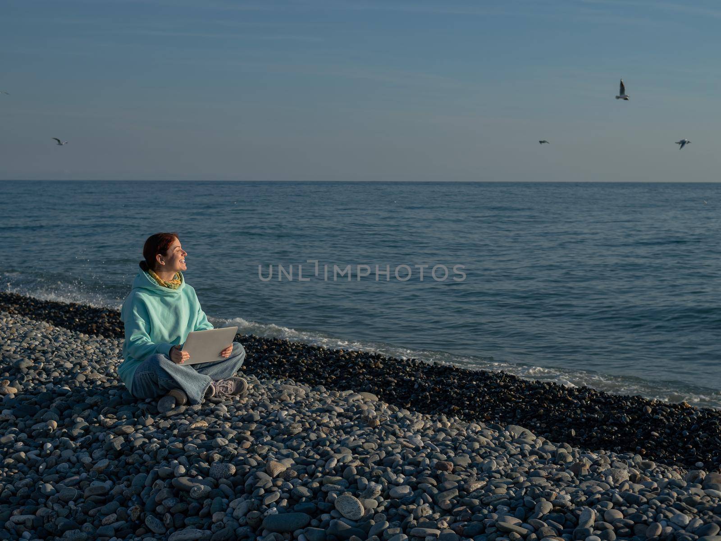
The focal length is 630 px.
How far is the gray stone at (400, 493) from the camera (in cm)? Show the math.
Edges: (388, 494), (412, 490)
Real span ≈ 16.8 cm
Span in pixels = sqrt((412 - 388)^2 + (494 - 490)^2) = 24 px
Depth = focal length * real span / span in pixels = 630 * 16.8 / 24 = 441.0 cm
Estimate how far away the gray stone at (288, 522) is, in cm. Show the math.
Edges: (261, 524), (309, 521)
Real span ≈ 31.7 cm
Span in pixels = sqrt((309 - 261)^2 + (524 - 521)^2) = 48 px
Depth = focal length * real span / span in pixels = 630 * 31.7 / 48 = 416.1 cm
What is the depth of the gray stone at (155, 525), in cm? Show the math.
Edges: (146, 516), (164, 533)
Real span ≈ 17.6 cm
Span in pixels = sqrt((164 - 146)^2 + (533 - 516)^2) = 25 px
Depth = focal length * real span / span in pixels = 630 * 17.6 / 25 = 443.5 cm
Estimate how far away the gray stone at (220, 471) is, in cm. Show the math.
Edges: (209, 470), (235, 472)
Real span ≈ 20.0 cm
Span in pixels = sqrt((235 - 209)^2 + (472 - 470)^2) = 26 px
Depth = focal length * real span / span in pixels = 630 * 20.0 / 26 = 484.6 cm
